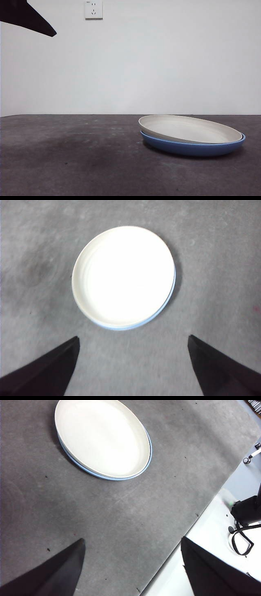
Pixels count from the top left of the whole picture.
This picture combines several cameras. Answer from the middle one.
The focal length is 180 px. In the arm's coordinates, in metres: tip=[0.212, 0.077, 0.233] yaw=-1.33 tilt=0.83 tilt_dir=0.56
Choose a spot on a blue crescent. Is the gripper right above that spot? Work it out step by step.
Blue crescent: pixel (156, 313)
Spot straight below the gripper: (174, 363)
Error right in the image ≈ -0.021 m
Error up in the image ≈ 0.082 m
Image right, in the arm's axes = (cos(yaw), sin(yaw)) = (cos(-1.33), sin(-1.33)) = (0.238, -0.971)
Image up, in the arm's axes = (-sin(yaw), cos(yaw)) = (0.971, 0.238)
Move = error right * image right + error up * image up = -0.021 * (0.238, -0.971) + 0.082 * (0.971, 0.238) = (0.075, 0.040) m
Target = tip + move = (0.212, 0.077) + (0.075, 0.040) = (0.287, 0.117) m
Length of the move = sqrt(0.075^2 + 0.040^2) = 0.085 m
Lined up (within 0.02 m)? 0.085 >= 0.02, so no
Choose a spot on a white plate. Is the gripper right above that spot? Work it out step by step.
White plate: pixel (124, 275)
Spot straight below the gripper: (174, 363)
Error right in the image ≈ -0.085 m
Error up in the image ≈ 0.172 m
Image right, in the arm's axes = (cos(yaw), sin(yaw)) = (cos(-1.33), sin(-1.33)) = (0.238, -0.971)
Image up, in the arm's axes = (-sin(yaw), cos(yaw)) = (0.971, 0.238)
Move = error right * image right + error up * image up = -0.085 * (0.238, -0.971) + 0.172 * (0.971, 0.238) = (0.147, 0.123) m
Target = tip + move = (0.212, 0.077) + (0.147, 0.123) = (0.359, 0.200) m
Length of the move = sqrt(0.147^2 + 0.123^2) = 0.192 m
Lined up (within 0.02 m)? 0.192 >= 0.02, so no
